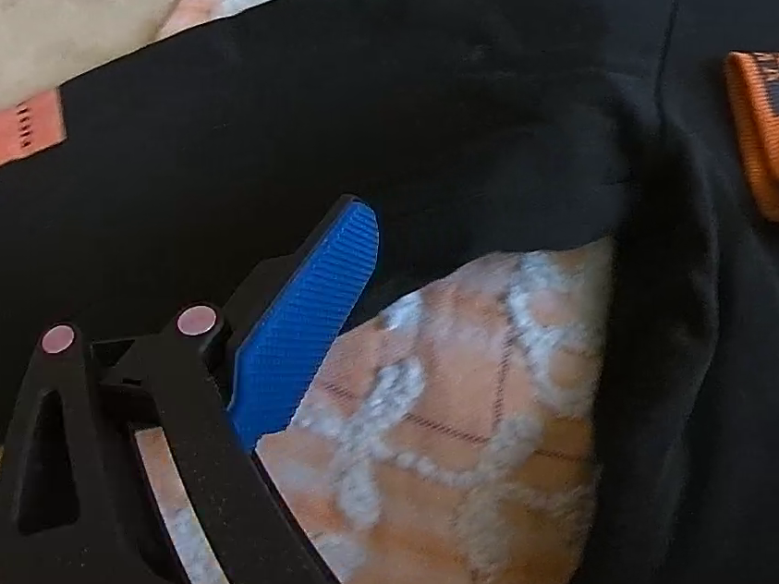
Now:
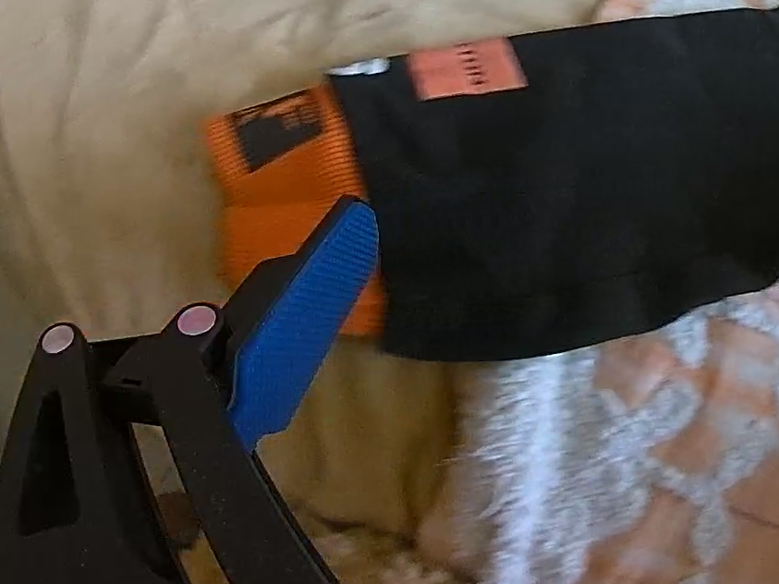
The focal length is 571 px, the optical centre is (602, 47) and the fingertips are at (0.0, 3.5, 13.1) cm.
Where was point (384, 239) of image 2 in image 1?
out of view
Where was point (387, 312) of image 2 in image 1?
out of view
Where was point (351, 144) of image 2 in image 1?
out of view
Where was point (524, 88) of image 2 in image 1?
[63, 141]
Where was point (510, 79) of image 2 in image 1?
[53, 133]
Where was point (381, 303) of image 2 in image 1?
out of view
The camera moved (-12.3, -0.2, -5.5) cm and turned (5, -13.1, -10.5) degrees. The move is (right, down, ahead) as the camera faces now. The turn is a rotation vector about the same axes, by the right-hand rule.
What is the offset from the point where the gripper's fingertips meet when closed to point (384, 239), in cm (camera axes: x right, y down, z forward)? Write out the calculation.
Same point in image 1: out of view, so can't triangulate
Estimated depth ≈ 15.4 cm
Right of the camera ≈ -6.5 cm
Down from the camera ≈ 5.7 cm
Offset = (right, down, depth) - fingertips = (-6.5, 5.7, 15.4) - (0.0, 3.5, 13.1) = (-6.5, 2.2, 2.3) cm
Between the fingers? no
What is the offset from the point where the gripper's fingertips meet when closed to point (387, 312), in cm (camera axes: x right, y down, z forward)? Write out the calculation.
Same point in image 1: out of view, so can't triangulate
Estimated depth ≈ 13.9 cm
Right of the camera ≈ -6.0 cm
Down from the camera ≈ 7.4 cm
Offset = (right, down, depth) - fingertips = (-6.0, 7.4, 13.9) - (0.0, 3.5, 13.1) = (-6.0, 3.9, 0.8) cm
Between the fingers? no
